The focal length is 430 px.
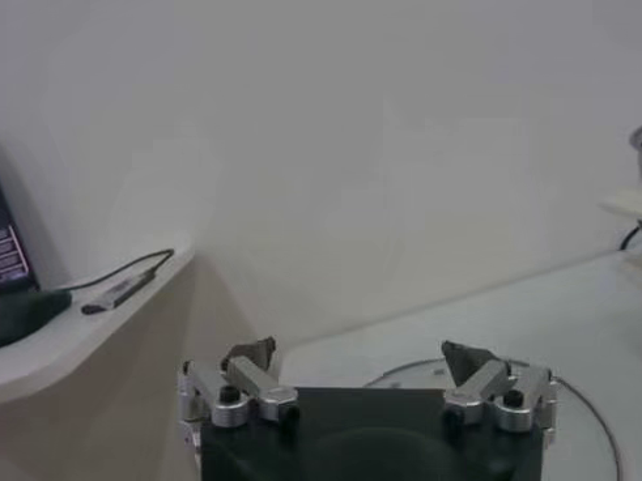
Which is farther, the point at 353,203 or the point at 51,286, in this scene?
the point at 51,286

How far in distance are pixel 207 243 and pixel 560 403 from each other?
0.495 metres

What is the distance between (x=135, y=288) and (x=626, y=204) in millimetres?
453

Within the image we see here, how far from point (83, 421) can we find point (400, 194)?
2.101 feet

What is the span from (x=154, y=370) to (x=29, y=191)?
327mm

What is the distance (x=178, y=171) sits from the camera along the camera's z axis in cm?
62.6

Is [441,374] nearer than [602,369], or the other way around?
[602,369]

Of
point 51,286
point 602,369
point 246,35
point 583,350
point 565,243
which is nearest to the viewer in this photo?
point 602,369

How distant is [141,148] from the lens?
620 mm

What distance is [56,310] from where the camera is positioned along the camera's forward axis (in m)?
0.474

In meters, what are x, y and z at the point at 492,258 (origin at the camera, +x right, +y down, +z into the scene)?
(0.257, 0.026, 0.633)

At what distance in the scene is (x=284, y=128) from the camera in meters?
0.603

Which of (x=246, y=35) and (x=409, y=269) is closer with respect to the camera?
(x=246, y=35)

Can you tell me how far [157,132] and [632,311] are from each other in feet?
2.133

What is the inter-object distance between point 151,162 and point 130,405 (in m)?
0.401

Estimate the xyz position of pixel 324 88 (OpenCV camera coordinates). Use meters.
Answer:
(0.006, -0.207, 0.586)

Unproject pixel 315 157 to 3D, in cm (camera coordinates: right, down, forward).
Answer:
(-0.7, -11.7, 61.1)

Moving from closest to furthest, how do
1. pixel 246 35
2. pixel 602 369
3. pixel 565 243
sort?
pixel 602 369, pixel 246 35, pixel 565 243

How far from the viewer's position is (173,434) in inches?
28.80

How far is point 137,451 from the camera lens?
2.431 feet

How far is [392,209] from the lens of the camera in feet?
2.045

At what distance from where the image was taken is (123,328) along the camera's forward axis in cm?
68.8

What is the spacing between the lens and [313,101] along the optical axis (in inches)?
23.26
